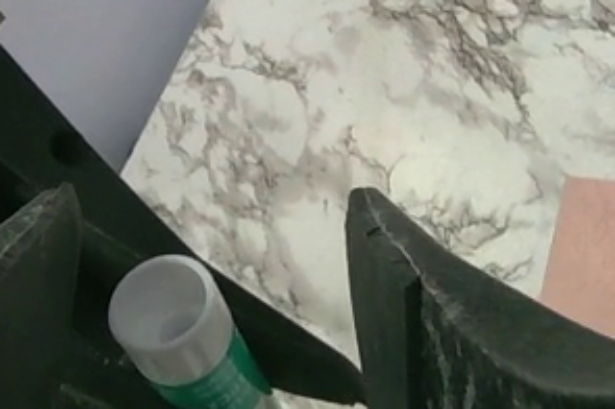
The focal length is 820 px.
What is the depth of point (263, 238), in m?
0.604
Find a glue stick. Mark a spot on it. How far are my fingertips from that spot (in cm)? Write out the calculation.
Where the fingertips would meet: at (209, 207), depth: about 14.9 cm
Glue stick: at (205, 366), depth: about 14.2 cm
Ahead = object depth - fingertip depth = 14.2 - 14.9 = -0.7 cm
Right of the fingertips: about -0.1 cm
Down from the fingertips: about 2.7 cm
Straight-line distance = sqrt(ahead^2 + right^2 + down^2) = sqrt((-0.7)^2 + (-0.1)^2 + 2.7^2) = 2.8 cm
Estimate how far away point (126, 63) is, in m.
0.804
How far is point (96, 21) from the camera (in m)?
0.774
